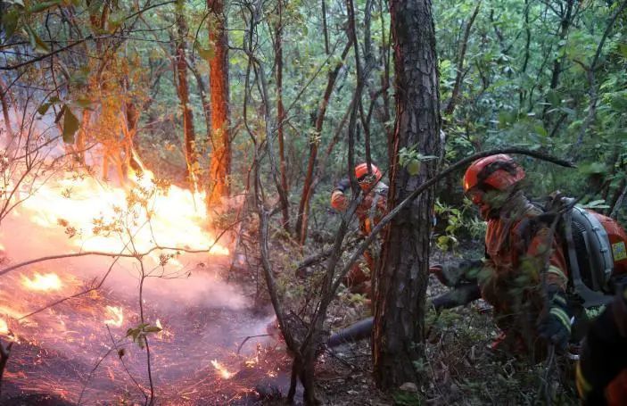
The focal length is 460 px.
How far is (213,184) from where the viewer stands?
857 centimetres

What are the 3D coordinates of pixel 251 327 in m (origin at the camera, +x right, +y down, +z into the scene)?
(-0.87, 1.76, 6.45)

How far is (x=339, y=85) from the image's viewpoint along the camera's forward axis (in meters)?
12.3

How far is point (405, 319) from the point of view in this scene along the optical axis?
11.6ft

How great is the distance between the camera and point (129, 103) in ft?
29.7

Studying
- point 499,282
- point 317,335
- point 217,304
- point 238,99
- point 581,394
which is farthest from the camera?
point 238,99

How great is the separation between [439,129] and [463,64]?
5776 millimetres

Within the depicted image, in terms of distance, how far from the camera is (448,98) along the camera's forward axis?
26.2 feet

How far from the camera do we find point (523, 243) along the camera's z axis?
3432 millimetres

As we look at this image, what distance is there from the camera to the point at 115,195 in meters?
8.50

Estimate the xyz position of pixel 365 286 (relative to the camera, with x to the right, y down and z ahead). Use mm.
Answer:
(775, 1256, 6875)

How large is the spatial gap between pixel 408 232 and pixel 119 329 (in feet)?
14.0

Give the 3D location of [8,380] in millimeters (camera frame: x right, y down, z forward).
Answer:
(-2499, 1454, 3758)

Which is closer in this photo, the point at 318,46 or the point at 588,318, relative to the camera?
the point at 588,318

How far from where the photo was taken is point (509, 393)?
3.03m

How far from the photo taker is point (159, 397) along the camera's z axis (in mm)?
4277

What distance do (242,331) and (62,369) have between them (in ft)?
7.84

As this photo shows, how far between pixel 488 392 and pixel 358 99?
230cm

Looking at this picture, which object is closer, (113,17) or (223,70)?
(113,17)

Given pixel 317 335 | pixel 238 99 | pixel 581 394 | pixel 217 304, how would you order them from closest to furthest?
1. pixel 581 394
2. pixel 317 335
3. pixel 217 304
4. pixel 238 99

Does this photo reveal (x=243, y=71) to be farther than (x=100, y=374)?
Yes

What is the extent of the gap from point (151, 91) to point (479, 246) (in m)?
9.14

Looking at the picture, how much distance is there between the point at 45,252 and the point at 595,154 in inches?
289
